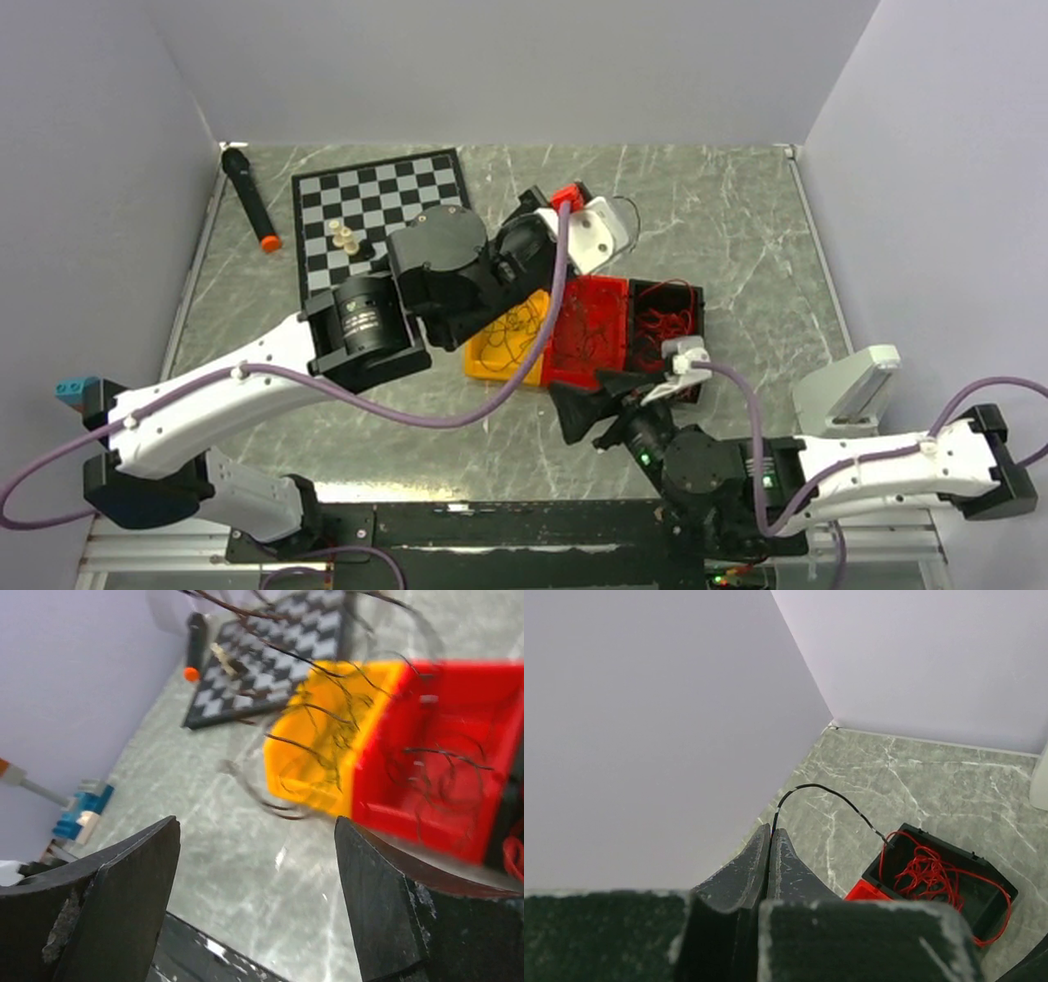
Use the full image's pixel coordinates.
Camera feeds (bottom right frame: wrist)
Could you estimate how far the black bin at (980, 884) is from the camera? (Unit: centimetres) 51.8 centimetres
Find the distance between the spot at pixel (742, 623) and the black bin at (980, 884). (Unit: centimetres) 66.5 centimetres
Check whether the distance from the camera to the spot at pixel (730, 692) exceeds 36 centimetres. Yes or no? Yes
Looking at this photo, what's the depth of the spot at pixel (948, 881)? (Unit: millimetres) 533 millimetres
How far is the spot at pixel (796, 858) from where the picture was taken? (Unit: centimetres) 10.2 centimetres
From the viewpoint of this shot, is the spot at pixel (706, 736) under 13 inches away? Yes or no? No
